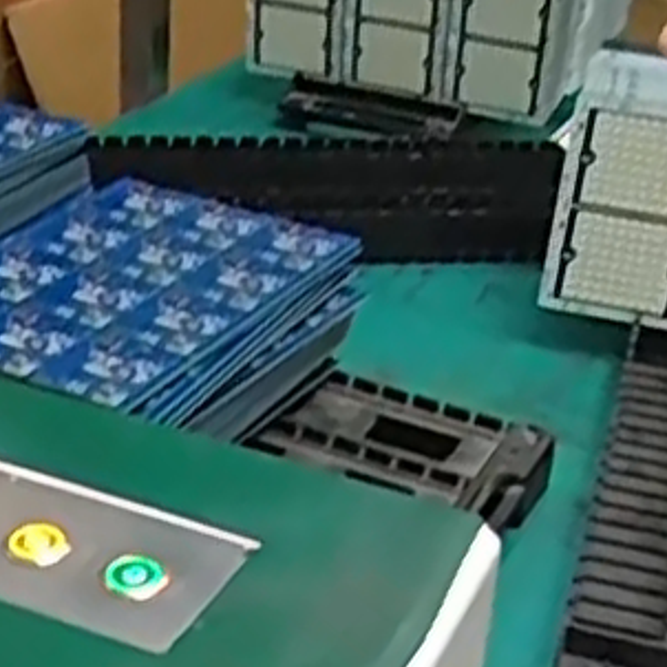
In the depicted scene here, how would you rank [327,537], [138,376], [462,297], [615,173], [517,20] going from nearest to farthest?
[327,537]
[138,376]
[615,173]
[462,297]
[517,20]

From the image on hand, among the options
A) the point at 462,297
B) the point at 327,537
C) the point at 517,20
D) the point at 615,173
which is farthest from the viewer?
the point at 517,20

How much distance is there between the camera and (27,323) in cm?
56.6

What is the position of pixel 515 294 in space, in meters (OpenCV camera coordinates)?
(0.111, -0.023, 0.858)

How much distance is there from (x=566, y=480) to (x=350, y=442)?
0.352 ft

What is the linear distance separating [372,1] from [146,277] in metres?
0.556

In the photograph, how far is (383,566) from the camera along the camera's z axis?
419 mm

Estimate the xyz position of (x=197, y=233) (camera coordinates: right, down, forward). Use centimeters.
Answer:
(-6.5, -4.8, 66.4)

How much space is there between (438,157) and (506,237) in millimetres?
101

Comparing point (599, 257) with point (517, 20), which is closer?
point (599, 257)

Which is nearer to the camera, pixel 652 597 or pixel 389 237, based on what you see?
pixel 652 597

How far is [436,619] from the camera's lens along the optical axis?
39.9 centimetres

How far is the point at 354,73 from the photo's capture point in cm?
116.0

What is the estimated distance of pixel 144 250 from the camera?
639 mm

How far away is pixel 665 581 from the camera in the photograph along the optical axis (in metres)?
0.591

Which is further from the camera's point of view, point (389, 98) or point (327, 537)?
point (389, 98)

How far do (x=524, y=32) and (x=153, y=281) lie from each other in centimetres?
56.6

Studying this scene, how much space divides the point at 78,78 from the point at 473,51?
402mm

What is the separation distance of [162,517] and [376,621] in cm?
8.3

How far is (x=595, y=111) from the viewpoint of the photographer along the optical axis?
73.9cm

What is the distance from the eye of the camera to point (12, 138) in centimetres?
68.9

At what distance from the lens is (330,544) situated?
43.0cm

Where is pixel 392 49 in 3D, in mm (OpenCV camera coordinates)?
(46, -225, 1128)
